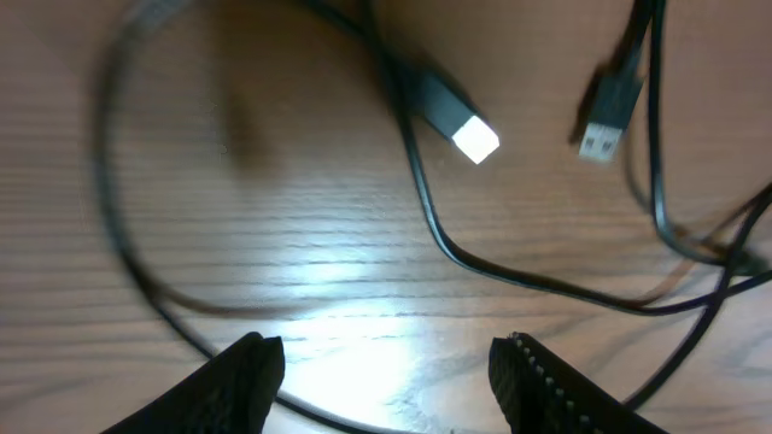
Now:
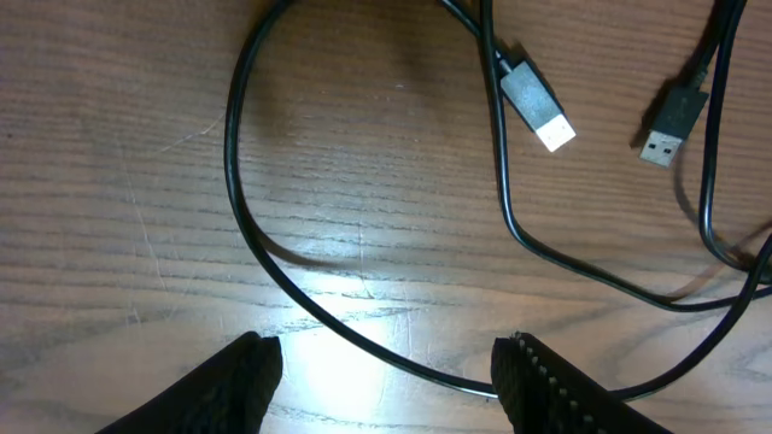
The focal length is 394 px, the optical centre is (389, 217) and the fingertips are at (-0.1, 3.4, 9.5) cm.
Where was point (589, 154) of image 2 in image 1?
[521, 159]
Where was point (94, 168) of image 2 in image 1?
out of view
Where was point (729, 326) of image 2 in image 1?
[706, 324]
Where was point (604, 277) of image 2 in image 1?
[561, 289]
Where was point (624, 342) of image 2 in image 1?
[597, 354]
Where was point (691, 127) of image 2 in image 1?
[630, 115]
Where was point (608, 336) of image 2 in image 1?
[578, 350]
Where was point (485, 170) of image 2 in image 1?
[404, 189]
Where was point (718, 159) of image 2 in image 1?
[665, 147]
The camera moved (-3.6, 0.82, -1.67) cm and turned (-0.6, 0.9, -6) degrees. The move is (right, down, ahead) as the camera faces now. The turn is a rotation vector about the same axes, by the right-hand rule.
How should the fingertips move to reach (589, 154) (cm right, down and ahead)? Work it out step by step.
Match in image 1: (521, 159)
Lens distortion: small
Without the rotation = (521, 159) rotated by (0.6, -0.9, 6) degrees = (520, 169)
Shift in x = 520 - 589 = -69 px
Pixels from centre = 520 - 389 = 131 px
Depth = (focal length * move right - pixels from centre * move ahead) / shift = (394 * (-3.6) - 131 * (-1.67)) / (-69) = (-1418.4 - (-218.77)) / (-69) = -1199.63 / (-69) = 17.4 cm
Right of the camera = (x - centre x) * depth / focal length = (589 - 389) * 17.4 / 394 = 8.8 cm
Down from the camera = (y - centre y) * depth / focal length = (154 - 217) * 17.4 / 394 = -2.8 cm
Offset = (right, down, depth) - fingertips = (8.8, -2.8, 17.4) - (-0.1, 3.4, 9.5) = (8.9, -6.2, 7.9) cm
Between the fingers? no
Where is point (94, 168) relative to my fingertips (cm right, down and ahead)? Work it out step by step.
Match in image 1: out of view, so can't triangulate
Depth by eye ≈ 13.9 cm
Right of the camera ≈ -10.6 cm
Down from the camera ≈ -1.8 cm
Offset = (right, down, depth) - fingertips = (-10.6, -1.8, 13.9) - (-0.1, 3.4, 9.5) = (-10.5, -5.2, 4.4) cm
Between the fingers? no
